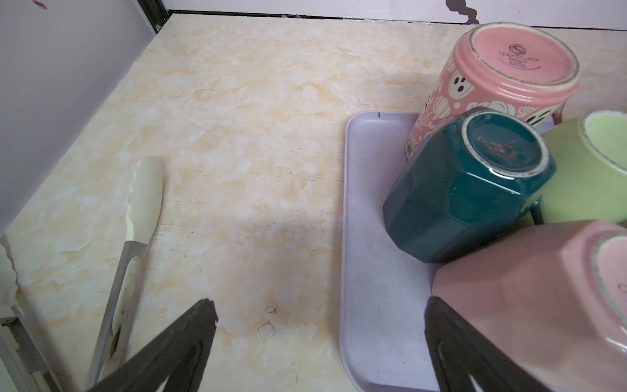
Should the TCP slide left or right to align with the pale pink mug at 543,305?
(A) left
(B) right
B
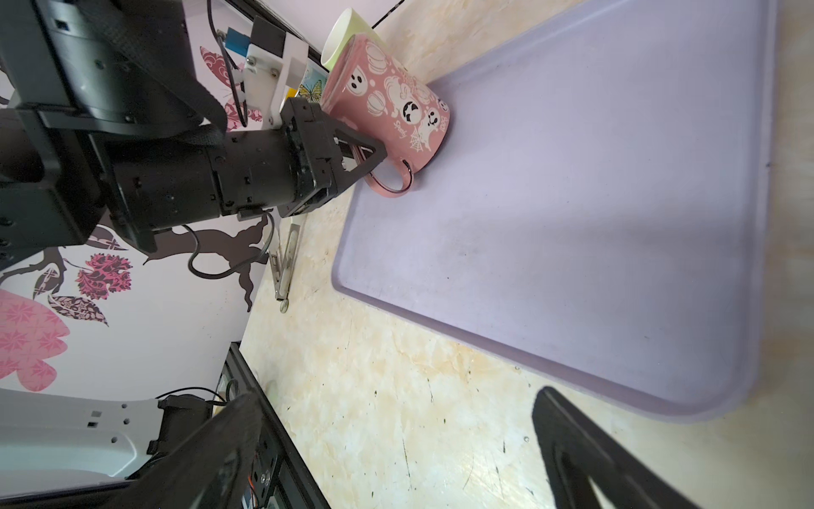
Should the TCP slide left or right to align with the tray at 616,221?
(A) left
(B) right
B
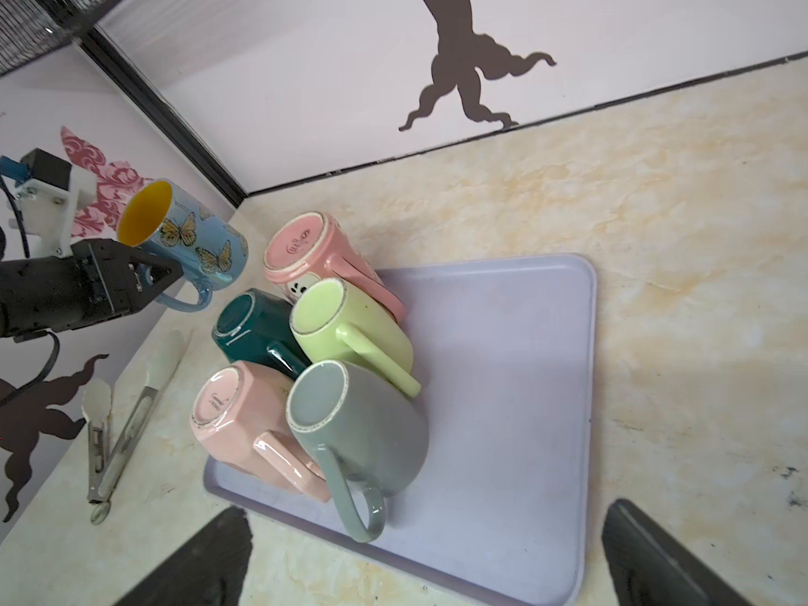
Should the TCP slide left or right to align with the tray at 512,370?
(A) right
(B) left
A
